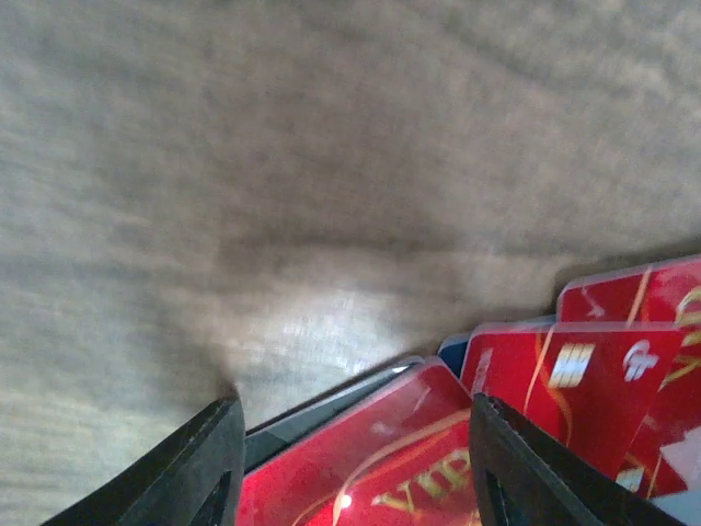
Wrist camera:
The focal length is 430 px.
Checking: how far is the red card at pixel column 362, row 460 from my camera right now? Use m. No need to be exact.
Roughly 0.10 m from the viewpoint.
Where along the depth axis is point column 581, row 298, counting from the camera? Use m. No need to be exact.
0.09 m.
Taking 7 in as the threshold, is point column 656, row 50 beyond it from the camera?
No
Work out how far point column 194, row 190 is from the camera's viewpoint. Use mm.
Its depth is about 71 mm.
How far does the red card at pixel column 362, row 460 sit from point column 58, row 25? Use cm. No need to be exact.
Around 10 cm.
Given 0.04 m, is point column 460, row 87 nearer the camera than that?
No
